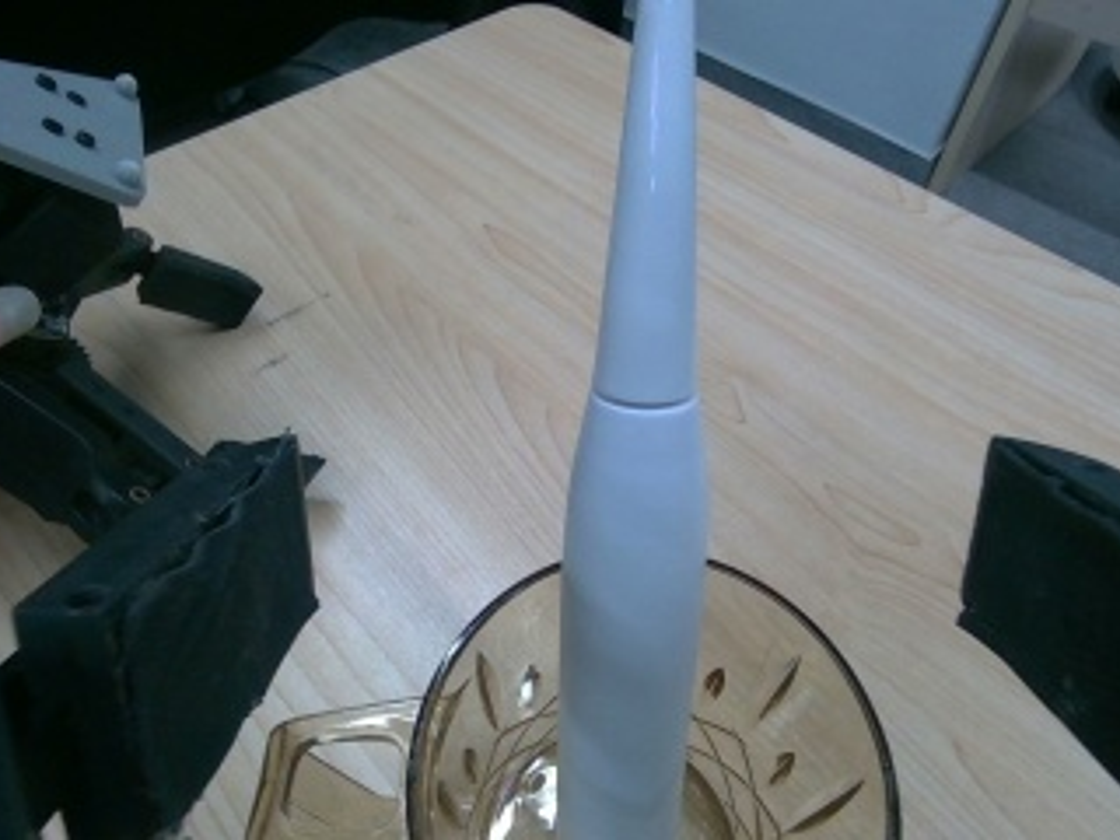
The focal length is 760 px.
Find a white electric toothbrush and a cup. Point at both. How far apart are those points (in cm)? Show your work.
White electric toothbrush: pixel (638, 488), depth ≈ 9.7 cm
Cup: pixel (789, 747), depth ≈ 15.2 cm
Offset in the image plane ≈ 6.7 cm
Depth offset = 15.2 − 9.7 = 5.5 cm
Straight-line distance = √(offset in the image plane² + depth offset²) = √(6.7² + 5.5²) = 8.7 cm
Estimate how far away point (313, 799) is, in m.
0.204
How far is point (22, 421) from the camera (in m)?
0.192
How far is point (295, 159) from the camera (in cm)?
38.2
